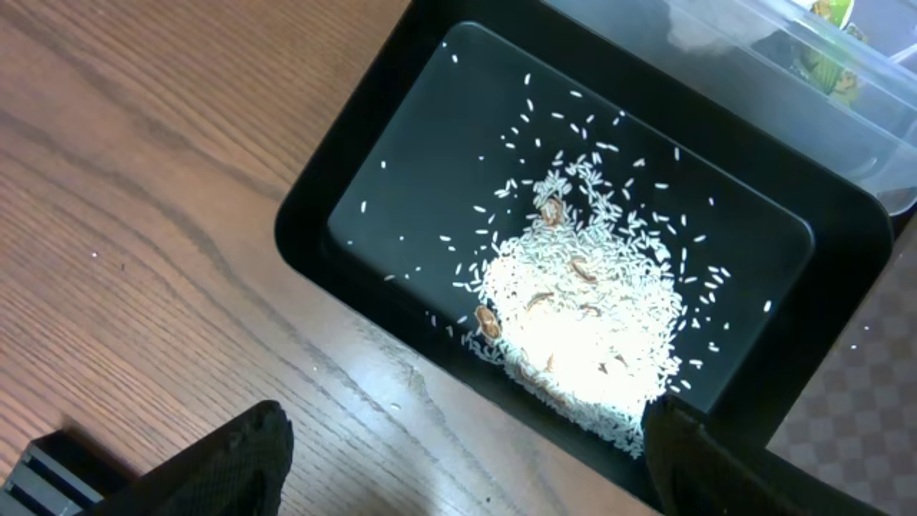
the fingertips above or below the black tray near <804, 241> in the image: below
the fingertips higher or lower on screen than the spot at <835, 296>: lower
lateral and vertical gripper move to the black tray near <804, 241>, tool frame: right by 19.6 cm / down by 3.5 cm
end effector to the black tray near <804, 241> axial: 17.1 cm
